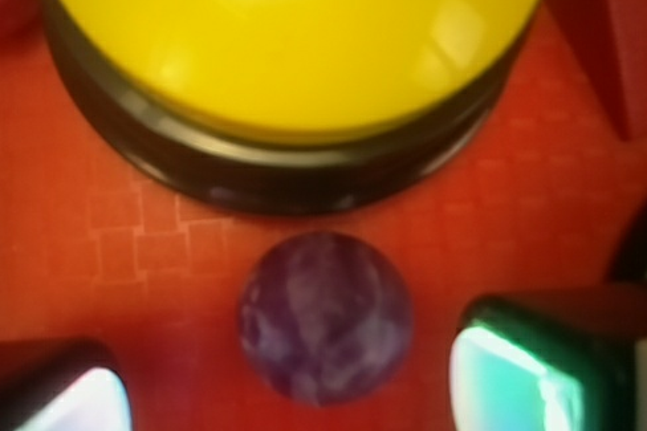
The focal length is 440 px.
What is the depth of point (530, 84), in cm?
9.0
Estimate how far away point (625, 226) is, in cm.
9.0
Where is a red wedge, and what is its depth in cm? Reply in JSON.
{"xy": [630, 15], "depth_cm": 8.2}
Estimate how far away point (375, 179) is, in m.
0.069
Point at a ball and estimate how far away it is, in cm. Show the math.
Pixel: (325, 314)
Edge pixels: (263, 256), (386, 380)
Size in the image = √((386 - 263)² + (380 - 256)²) = 175 px
Actual size ≈ 2.5 cm
Distance = focal length × actual size / size in the image = 440 × 2.5 / 175 = 6.3 cm
